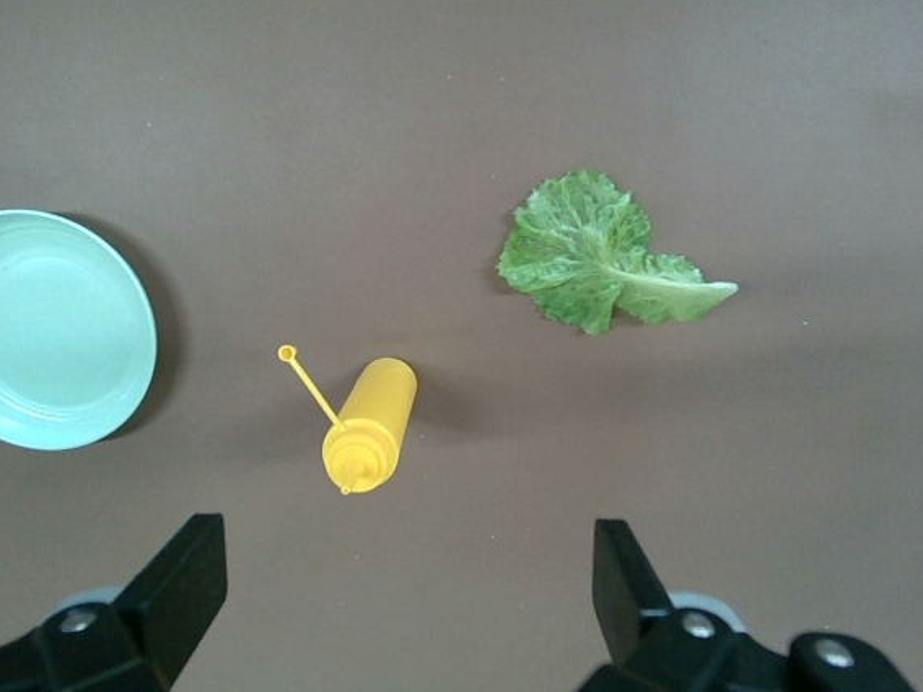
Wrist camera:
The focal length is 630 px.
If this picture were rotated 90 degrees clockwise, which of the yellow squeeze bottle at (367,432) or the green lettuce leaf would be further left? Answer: The yellow squeeze bottle.
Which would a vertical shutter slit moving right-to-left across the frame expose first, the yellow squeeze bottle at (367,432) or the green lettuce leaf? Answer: The green lettuce leaf.
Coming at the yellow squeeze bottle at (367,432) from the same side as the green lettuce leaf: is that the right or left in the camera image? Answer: Right.
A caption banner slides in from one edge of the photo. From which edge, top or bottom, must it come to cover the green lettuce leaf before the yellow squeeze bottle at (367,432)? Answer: Top.
